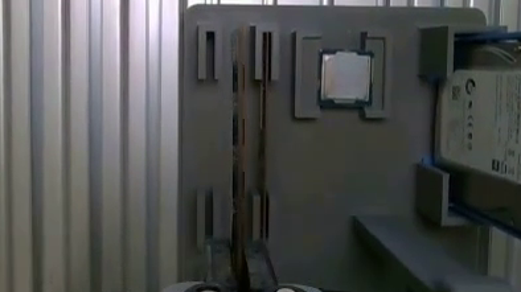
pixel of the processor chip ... x=347, y=77
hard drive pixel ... x=520, y=128
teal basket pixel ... Not in frame.
